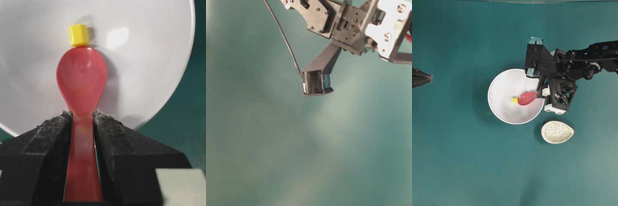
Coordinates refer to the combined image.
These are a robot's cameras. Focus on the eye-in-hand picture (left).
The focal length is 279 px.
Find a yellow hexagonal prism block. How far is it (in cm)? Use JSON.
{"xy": [79, 34], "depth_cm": 20.7}
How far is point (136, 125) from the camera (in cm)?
16.4
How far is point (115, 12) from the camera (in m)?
0.212
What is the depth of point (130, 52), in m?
0.206
